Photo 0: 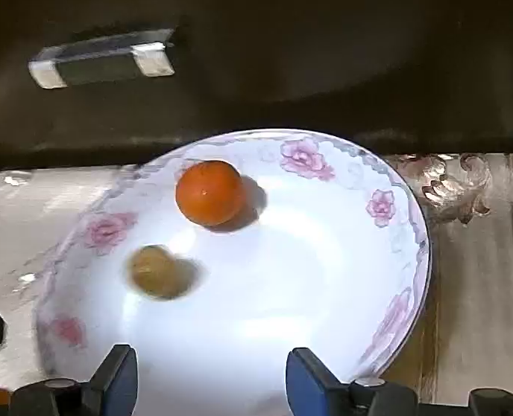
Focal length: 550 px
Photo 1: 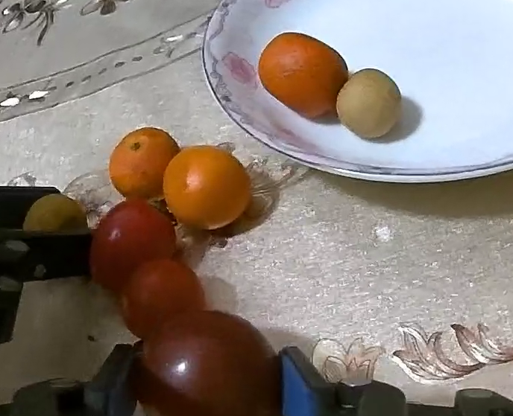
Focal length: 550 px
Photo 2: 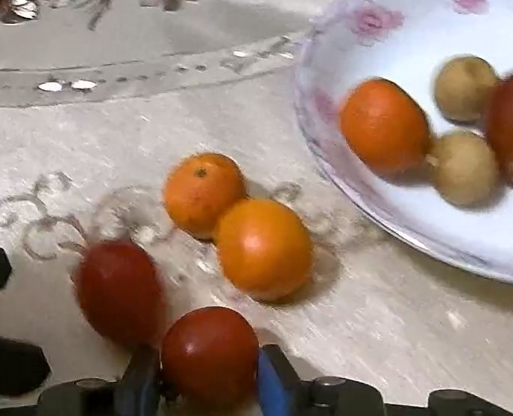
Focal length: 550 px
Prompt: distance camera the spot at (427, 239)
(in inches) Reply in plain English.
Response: The camera sees the spot at (427, 239) at a depth of 6.1in.

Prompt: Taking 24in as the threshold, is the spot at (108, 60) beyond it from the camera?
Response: no

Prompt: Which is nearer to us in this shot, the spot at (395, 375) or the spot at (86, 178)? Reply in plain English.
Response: Of the spot at (395, 375) and the spot at (86, 178), nearest the camera position is the spot at (395, 375).

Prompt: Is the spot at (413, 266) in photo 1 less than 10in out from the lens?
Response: yes

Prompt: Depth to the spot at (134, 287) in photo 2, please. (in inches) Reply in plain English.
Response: The estimated depth of the spot at (134, 287) in photo 2 from the camera is 6.8in.

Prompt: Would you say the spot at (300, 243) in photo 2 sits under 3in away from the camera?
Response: no

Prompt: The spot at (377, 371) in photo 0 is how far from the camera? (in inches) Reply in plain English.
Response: The distance between the camera and the spot at (377, 371) in photo 0 comes out to 7.2in.

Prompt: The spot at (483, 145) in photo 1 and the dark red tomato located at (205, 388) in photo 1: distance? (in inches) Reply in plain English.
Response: From the spot at (483, 145) in photo 1 to the dark red tomato located at (205, 388) in photo 1 it is 5.3in.

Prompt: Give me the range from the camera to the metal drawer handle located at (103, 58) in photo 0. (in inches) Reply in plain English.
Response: The metal drawer handle located at (103, 58) in photo 0 sits 11.3in from the camera.

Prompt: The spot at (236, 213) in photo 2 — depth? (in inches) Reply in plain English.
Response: The camera sees the spot at (236, 213) in photo 2 at a depth of 7.1in.

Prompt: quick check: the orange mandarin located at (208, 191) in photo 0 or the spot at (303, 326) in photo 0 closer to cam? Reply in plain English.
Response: Between the orange mandarin located at (208, 191) in photo 0 and the spot at (303, 326) in photo 0, the one closer to the camera is the spot at (303, 326) in photo 0.

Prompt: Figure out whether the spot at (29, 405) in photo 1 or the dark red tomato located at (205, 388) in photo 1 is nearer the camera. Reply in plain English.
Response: Of the dark red tomato located at (205, 388) in photo 1 and the spot at (29, 405) in photo 1, nearest the camera position is the spot at (29, 405) in photo 1.

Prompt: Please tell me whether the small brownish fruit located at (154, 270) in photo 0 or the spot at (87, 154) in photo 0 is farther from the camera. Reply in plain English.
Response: Comparing how far the small brownish fruit located at (154, 270) in photo 0 and the spot at (87, 154) in photo 0 are from the camera, the farther is the spot at (87, 154) in photo 0.

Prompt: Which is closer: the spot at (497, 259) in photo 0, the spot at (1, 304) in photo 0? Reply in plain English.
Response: Of the spot at (497, 259) in photo 0 and the spot at (1, 304) in photo 0, the lower depth value goes to the spot at (497, 259) in photo 0.

